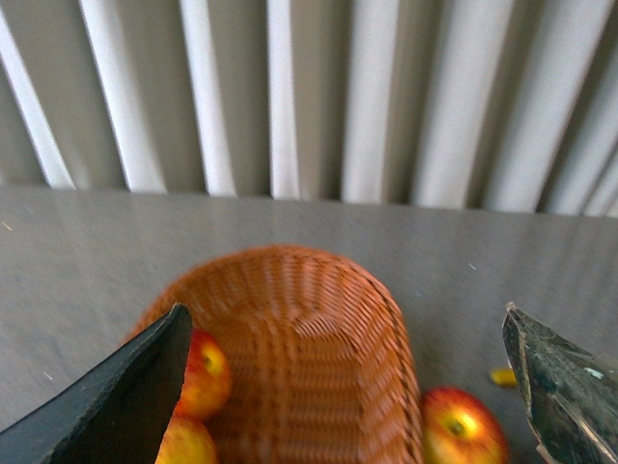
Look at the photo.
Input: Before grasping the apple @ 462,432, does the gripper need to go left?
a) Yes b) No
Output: b
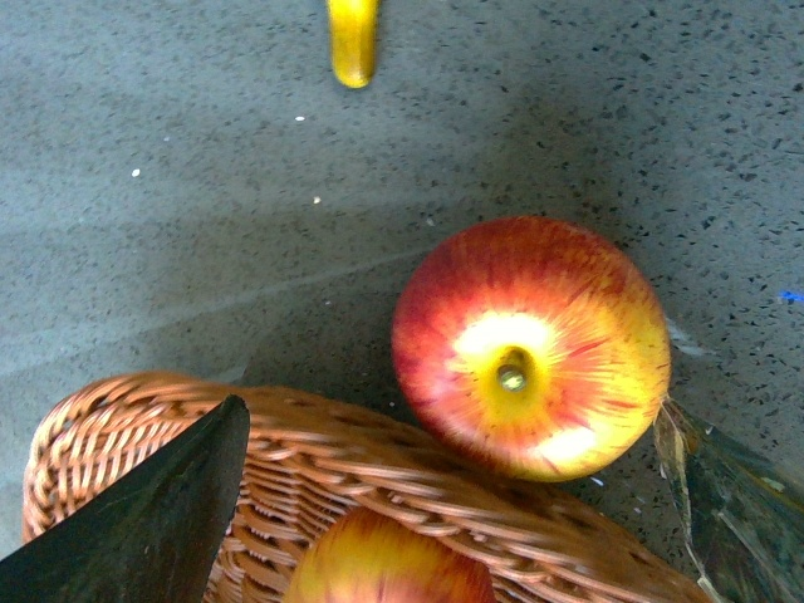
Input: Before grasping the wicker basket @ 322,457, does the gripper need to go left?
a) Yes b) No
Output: a
